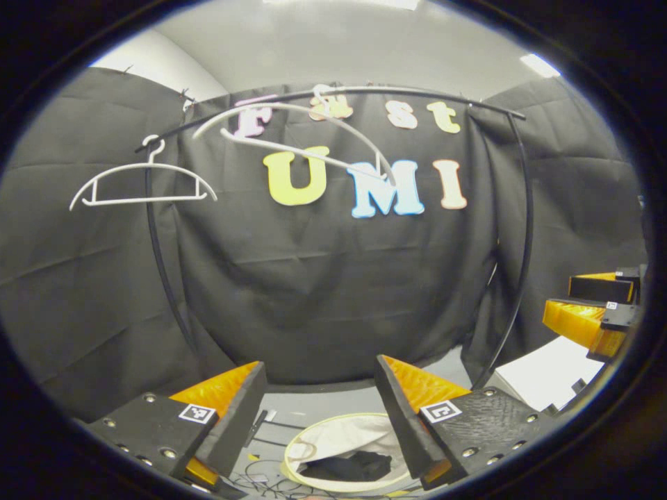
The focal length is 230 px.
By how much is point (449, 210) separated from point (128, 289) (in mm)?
1479

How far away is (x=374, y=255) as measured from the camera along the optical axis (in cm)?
96.8

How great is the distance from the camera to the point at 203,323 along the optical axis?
0.985 m

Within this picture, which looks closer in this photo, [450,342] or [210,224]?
[210,224]

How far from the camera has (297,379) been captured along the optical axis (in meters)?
1.079

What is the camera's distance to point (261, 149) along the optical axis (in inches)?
37.08

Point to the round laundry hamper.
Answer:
(299,447)

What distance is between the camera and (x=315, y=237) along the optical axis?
96.4 cm

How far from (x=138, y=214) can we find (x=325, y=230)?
876 millimetres

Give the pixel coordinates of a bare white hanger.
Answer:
(143, 182)

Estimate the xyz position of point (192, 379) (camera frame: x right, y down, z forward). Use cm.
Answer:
(-71.7, 76.8, 78.8)

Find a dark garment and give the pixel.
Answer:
[349,464]

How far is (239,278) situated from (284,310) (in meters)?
0.273

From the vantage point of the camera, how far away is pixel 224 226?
945mm

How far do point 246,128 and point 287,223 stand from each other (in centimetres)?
64.9

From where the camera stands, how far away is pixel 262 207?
94.9cm

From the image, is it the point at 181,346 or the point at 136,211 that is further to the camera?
the point at 181,346

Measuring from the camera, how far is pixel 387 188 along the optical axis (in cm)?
94.6

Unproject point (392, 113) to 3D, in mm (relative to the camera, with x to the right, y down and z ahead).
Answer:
(320, -801, 921)

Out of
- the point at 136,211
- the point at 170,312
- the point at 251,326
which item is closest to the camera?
the point at 136,211

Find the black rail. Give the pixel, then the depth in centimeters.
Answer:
(301, 94), 29.0 centimeters
